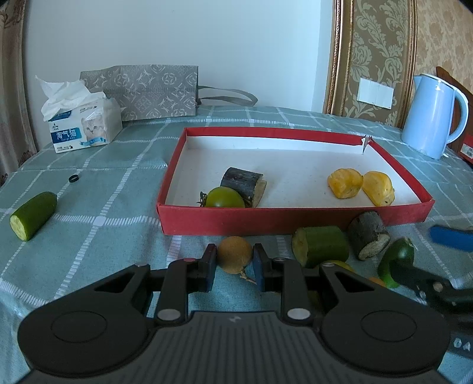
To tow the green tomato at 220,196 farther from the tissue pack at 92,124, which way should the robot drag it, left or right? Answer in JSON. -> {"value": "right"}
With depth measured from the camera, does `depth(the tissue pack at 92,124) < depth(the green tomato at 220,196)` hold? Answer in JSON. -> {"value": "no"}
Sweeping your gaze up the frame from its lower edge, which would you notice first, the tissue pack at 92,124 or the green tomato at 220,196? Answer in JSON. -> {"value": "the green tomato"}
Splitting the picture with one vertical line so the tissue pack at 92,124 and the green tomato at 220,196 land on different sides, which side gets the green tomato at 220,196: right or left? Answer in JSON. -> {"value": "right"}
